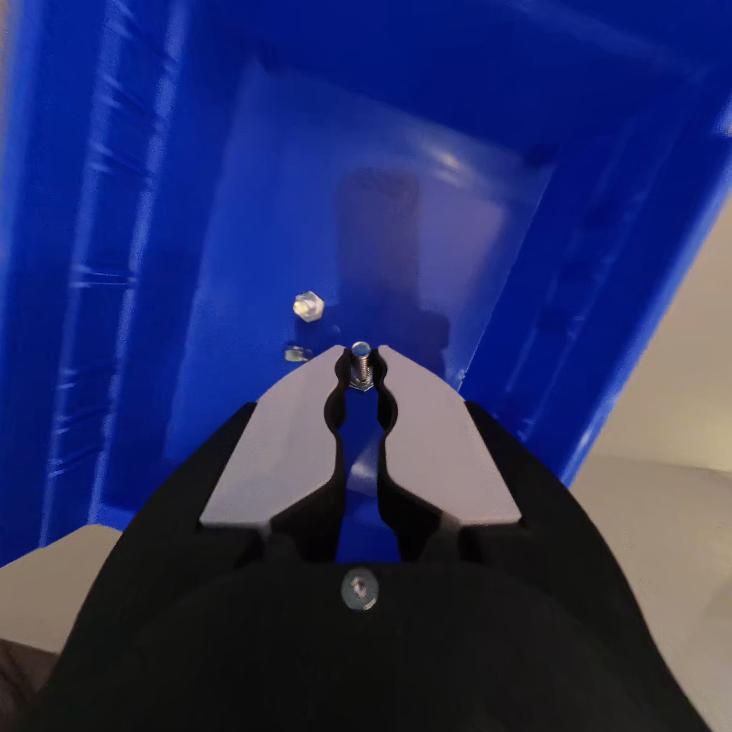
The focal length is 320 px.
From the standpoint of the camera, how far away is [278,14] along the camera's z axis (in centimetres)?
14.3

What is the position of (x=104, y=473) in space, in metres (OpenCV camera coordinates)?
(-0.149, 0.062, 0.181)

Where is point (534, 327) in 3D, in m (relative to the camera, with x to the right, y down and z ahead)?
(0.082, -0.018, 0.154)

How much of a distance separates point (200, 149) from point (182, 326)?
0.328ft

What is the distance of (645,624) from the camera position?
50 millimetres

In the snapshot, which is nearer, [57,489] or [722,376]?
[57,489]

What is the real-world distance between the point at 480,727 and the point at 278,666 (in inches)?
1.02

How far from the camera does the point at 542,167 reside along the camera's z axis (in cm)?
18.2

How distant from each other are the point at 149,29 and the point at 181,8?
0.021 m

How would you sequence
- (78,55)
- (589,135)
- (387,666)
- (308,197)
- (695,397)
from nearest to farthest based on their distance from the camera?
(387,666)
(78,55)
(589,135)
(308,197)
(695,397)

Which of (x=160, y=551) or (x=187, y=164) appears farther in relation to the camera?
(x=187, y=164)

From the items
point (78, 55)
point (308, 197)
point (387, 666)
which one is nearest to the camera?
point (387, 666)

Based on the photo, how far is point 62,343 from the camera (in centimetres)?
13.4

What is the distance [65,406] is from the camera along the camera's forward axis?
14.5 centimetres

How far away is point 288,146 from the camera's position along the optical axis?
185 mm

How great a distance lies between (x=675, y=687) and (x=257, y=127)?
0.251m

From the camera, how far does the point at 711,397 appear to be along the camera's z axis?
0.211 metres

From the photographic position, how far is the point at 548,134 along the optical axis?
0.160m

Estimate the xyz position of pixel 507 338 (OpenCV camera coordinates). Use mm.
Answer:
(78, -15, 175)

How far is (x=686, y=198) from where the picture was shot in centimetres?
10.2

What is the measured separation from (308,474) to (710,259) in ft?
0.875

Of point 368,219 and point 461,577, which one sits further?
point 368,219

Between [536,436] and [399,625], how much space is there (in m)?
0.109
